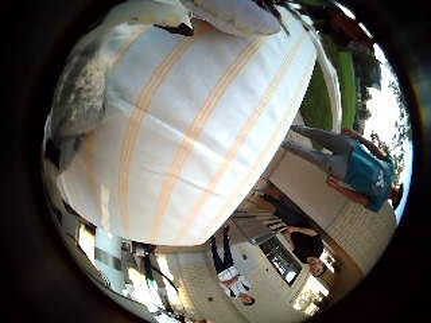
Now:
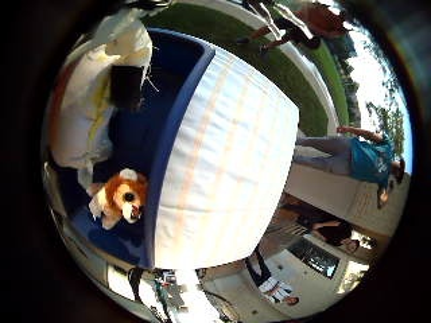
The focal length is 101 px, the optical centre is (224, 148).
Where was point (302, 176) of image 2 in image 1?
[293, 169]
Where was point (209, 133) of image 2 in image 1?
out of view
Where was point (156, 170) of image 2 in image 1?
moved
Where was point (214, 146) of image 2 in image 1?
out of view
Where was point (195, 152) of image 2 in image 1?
out of view
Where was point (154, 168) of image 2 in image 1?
moved
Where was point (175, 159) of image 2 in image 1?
out of view
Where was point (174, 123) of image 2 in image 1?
moved
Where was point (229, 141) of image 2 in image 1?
out of view
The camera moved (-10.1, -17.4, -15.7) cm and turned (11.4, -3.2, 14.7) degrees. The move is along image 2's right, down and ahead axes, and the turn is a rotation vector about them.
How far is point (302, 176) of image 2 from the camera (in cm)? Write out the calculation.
In image 1: (293, 169)
Lens distortion: too large to triangulate
Depth by eye: about 133.1 cm
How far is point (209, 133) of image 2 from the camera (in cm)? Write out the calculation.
In image 1: out of view, so can't triangulate
Depth by eye: about 20.3 cm
